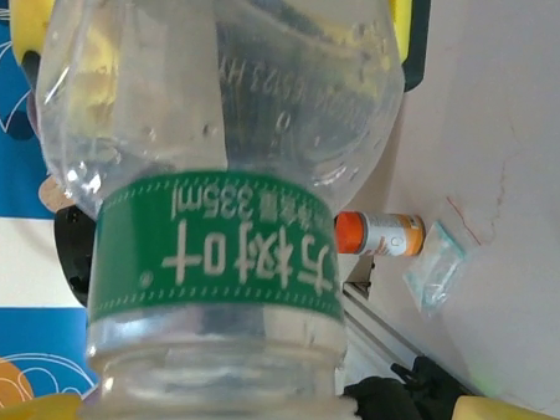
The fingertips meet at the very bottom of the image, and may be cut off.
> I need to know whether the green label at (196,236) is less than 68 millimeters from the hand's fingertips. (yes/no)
yes
